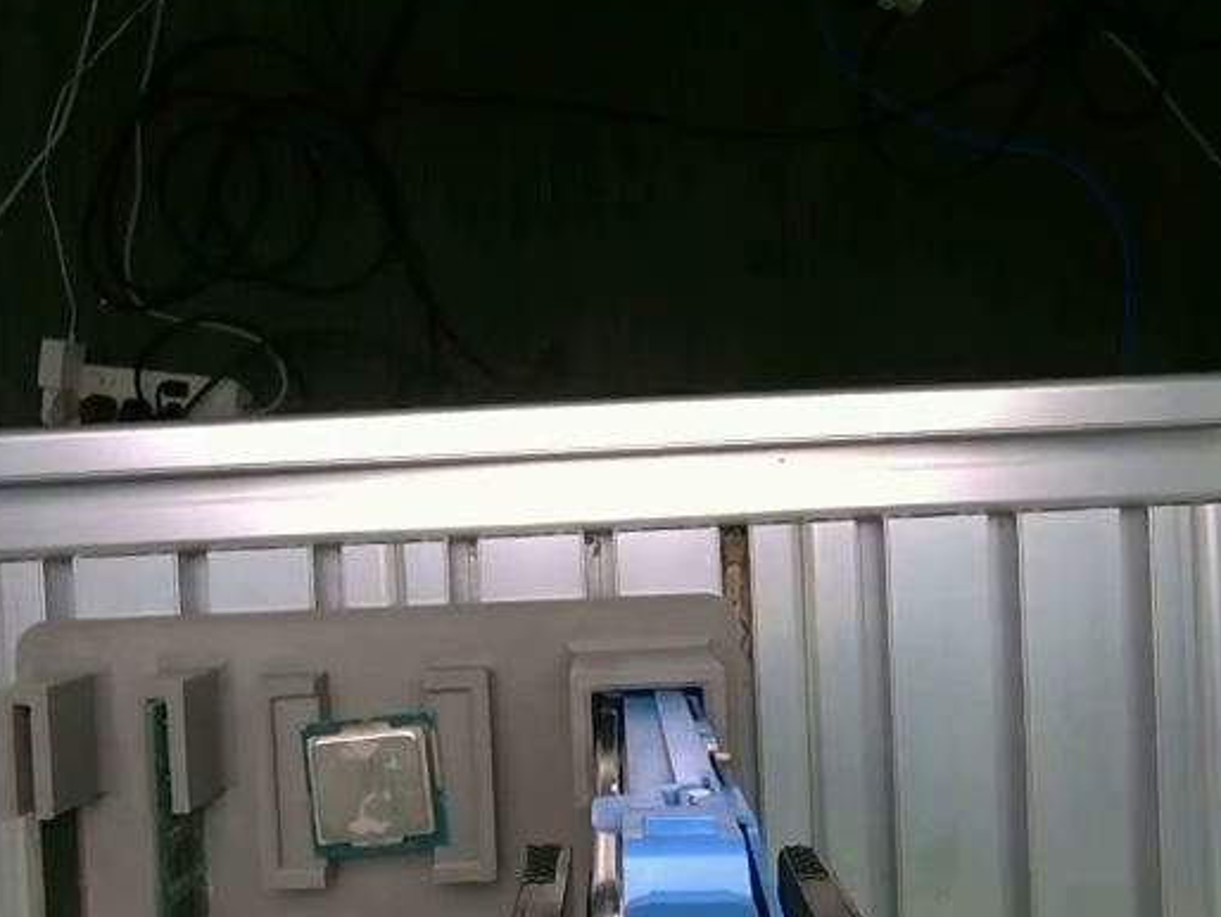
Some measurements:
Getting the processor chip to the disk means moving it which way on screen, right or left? Right.
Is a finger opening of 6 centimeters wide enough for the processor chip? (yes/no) Yes.
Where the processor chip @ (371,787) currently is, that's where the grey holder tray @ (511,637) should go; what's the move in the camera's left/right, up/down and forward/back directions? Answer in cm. 3.7 centimeters left, then 3.9 centimeters down, then 1.3 centimeters back.
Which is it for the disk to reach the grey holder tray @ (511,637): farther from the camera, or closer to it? Farther.
